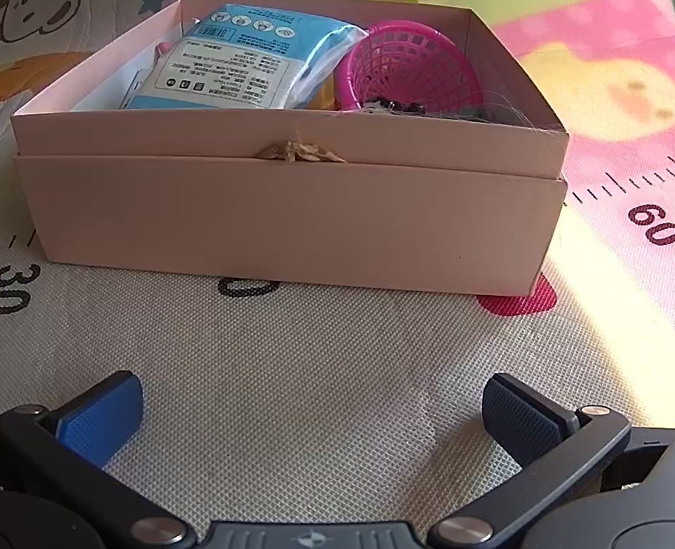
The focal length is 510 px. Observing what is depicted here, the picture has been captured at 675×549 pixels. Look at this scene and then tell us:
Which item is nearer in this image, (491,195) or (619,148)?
(491,195)

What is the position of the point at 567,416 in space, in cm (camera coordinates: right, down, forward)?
(4.7, 2.9, 9.7)

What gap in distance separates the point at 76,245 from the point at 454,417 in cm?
15.6

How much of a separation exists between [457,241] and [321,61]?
10.2cm

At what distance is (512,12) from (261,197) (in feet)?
1.10

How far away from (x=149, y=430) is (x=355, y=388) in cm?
6.5

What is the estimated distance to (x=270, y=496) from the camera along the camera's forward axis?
133 millimetres

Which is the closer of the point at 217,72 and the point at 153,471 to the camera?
the point at 153,471

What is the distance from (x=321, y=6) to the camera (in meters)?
0.30

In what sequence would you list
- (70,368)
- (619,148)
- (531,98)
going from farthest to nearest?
1. (619,148)
2. (531,98)
3. (70,368)

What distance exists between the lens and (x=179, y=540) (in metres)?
0.05

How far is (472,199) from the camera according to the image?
16.6 centimetres

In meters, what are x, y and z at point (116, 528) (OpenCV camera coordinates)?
(-0.027, 0.032, 0.055)

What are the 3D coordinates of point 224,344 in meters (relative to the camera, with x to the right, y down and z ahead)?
(-0.038, 0.024, 0.174)

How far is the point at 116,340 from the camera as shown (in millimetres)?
172

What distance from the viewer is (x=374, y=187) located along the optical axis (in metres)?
0.17

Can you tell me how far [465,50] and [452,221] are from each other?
0.19 meters

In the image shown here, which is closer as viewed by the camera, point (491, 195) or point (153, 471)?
point (153, 471)

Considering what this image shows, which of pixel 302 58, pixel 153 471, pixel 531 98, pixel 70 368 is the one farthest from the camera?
pixel 302 58

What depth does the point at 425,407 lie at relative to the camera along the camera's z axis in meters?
0.16

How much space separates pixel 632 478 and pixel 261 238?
0.14 m

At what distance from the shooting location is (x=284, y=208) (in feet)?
0.57

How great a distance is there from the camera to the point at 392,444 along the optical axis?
0.481 ft
